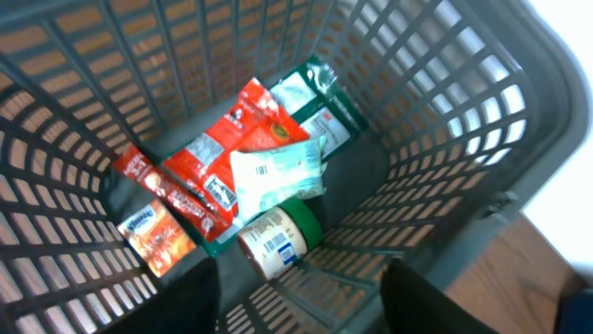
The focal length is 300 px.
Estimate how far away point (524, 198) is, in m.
0.20
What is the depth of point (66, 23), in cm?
18.5
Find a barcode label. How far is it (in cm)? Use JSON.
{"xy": [225, 198], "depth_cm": 36.1}
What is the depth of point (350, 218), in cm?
39.0
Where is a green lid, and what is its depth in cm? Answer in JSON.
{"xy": [295, 208], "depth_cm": 35.7}
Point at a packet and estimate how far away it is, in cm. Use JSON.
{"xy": [153, 232], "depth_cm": 33.5}
